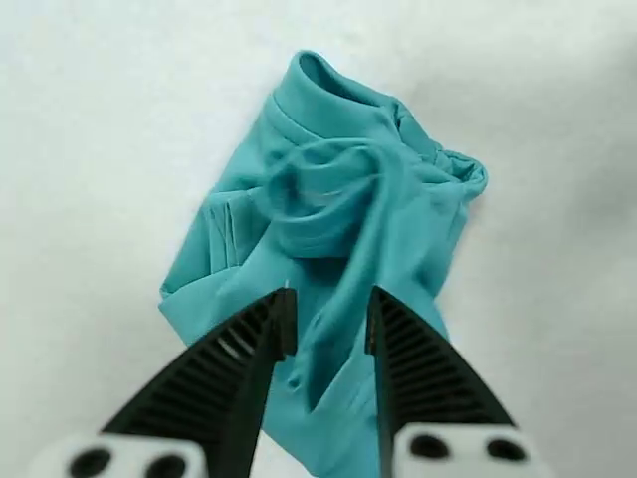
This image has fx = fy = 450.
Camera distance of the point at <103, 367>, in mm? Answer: Its depth is about 253 mm.
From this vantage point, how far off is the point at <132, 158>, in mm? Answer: Its depth is about 225 mm.
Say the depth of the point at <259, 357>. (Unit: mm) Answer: 101 mm, roughly.
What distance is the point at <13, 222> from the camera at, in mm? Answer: It's 242 mm away.
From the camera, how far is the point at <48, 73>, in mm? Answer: Maybe 221 mm.
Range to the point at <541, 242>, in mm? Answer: Roughly 209 mm.
